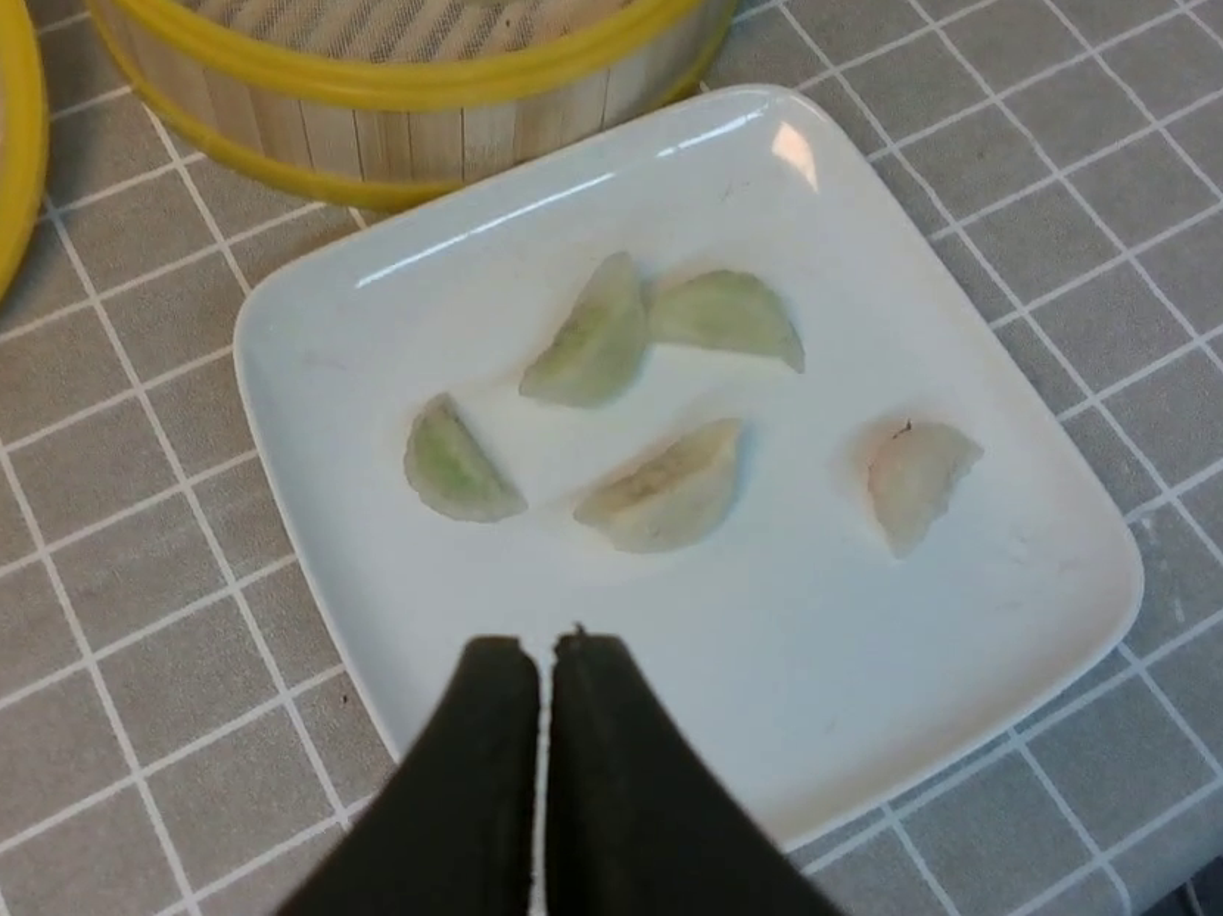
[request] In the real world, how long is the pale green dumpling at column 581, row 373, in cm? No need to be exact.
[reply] Around 5 cm, longest side.
